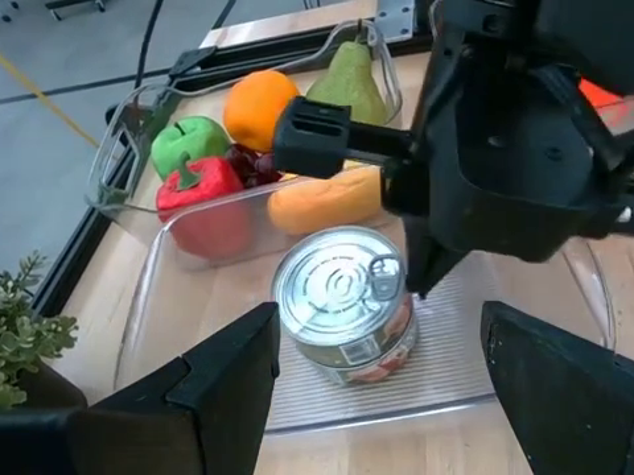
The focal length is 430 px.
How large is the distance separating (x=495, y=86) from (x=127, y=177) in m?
0.45

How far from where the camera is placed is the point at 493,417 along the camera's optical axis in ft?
0.84

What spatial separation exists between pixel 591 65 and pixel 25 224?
2.53m

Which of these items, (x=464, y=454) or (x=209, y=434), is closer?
(x=209, y=434)

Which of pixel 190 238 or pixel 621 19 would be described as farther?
pixel 190 238

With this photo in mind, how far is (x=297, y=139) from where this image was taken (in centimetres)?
18.2

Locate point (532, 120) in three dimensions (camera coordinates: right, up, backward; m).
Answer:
(0.078, 0.042, -0.150)

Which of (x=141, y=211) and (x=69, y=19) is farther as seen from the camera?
(x=69, y=19)

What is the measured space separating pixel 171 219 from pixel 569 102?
29.1 centimetres

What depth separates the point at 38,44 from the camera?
3.77m

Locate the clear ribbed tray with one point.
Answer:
(457, 350)

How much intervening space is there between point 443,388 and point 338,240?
0.390ft

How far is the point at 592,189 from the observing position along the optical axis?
0.434ft

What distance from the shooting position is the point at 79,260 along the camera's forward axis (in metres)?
0.45

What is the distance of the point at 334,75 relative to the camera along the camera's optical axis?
38.5 cm

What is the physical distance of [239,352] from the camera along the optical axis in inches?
3.02

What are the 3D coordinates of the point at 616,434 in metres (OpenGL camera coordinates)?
(0.043, -0.029, -0.059)

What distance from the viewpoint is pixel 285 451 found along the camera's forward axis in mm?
282

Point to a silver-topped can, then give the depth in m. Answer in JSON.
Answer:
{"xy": [345, 297], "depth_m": 0.253}
